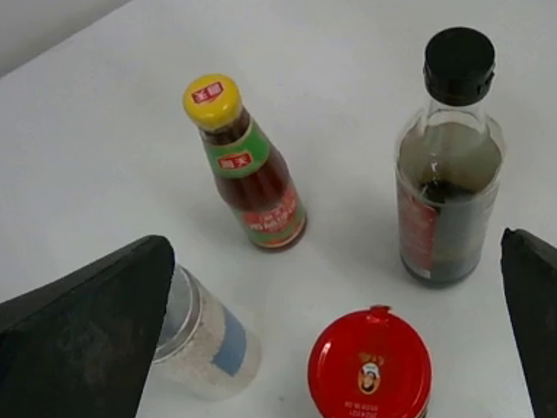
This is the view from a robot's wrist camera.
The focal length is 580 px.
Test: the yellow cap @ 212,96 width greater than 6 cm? no
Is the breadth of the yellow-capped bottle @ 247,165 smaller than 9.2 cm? yes
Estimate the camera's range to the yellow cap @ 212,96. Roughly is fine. Somewhere near 33 cm.
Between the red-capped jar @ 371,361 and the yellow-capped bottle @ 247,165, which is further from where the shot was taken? Looks like the yellow-capped bottle.
